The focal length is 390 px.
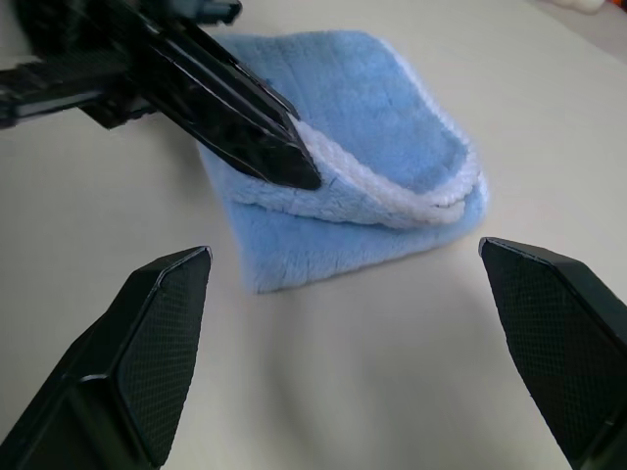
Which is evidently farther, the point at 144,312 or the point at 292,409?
the point at 292,409

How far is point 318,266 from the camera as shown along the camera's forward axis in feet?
0.526

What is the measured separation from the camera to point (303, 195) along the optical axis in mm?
156

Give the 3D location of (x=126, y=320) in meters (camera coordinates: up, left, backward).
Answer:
(-0.014, 0.030, -0.063)

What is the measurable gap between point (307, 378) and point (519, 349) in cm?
7.8

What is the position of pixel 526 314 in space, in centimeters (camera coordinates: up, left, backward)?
(-1.7, -4.6, -8.1)

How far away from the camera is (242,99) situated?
0.419 feet

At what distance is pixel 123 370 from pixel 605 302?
0.080 meters

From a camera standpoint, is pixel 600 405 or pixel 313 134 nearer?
pixel 600 405

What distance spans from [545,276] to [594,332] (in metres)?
0.015

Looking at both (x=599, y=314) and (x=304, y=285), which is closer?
(x=599, y=314)

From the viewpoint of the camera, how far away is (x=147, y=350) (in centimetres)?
6.5

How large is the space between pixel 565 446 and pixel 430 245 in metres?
0.112

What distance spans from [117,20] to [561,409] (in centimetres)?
15.1

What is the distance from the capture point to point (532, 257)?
0.080 metres

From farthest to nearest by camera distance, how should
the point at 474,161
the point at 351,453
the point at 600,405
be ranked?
the point at 474,161 > the point at 351,453 > the point at 600,405

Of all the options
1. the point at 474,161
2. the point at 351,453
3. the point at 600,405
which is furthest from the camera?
the point at 474,161

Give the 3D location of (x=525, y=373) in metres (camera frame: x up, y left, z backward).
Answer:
(-0.030, -0.046, -0.081)

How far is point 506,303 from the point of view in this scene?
9.1cm

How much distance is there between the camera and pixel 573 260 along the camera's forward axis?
0.247ft

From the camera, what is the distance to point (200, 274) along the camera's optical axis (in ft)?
0.309

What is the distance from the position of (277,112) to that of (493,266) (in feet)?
0.278

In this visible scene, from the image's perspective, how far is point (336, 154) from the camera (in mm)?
148
